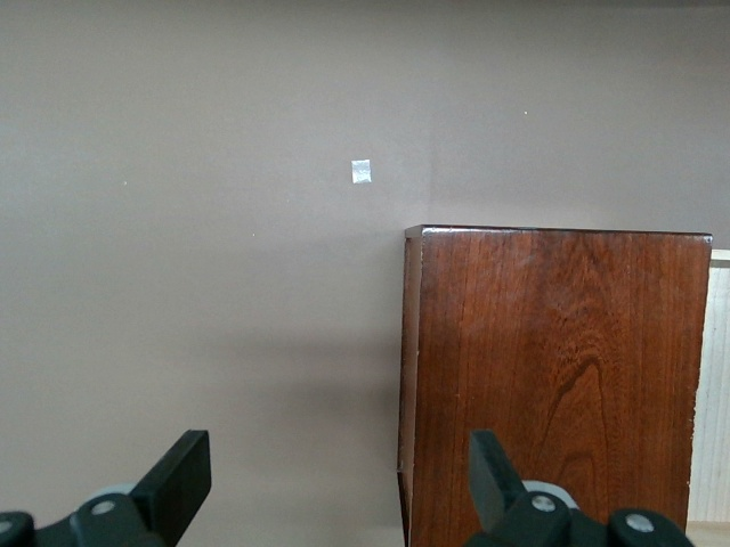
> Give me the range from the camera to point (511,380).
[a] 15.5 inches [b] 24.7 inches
a
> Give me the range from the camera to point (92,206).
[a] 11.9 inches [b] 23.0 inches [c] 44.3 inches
b
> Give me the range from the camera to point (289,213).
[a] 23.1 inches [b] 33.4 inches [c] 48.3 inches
a
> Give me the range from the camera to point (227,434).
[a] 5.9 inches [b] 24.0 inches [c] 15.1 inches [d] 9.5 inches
b
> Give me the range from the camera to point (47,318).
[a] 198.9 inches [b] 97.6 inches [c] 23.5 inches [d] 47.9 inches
c
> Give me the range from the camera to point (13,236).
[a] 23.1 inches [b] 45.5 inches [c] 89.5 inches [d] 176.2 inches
a
